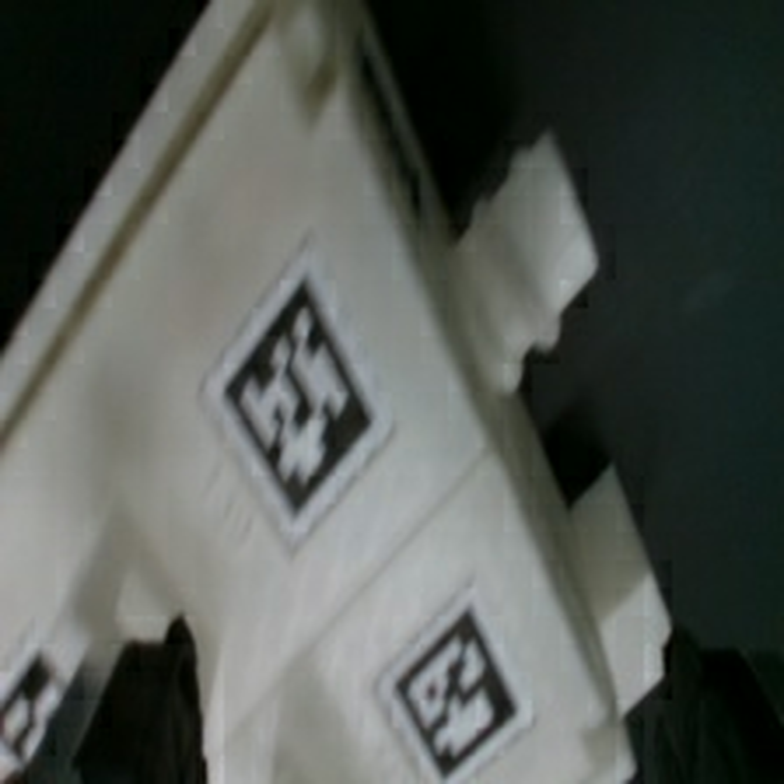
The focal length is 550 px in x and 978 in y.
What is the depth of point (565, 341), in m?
0.160
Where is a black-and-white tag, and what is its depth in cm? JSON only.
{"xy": [295, 397], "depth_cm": 10.4}
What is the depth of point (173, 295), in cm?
9.9
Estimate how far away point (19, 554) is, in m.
0.113
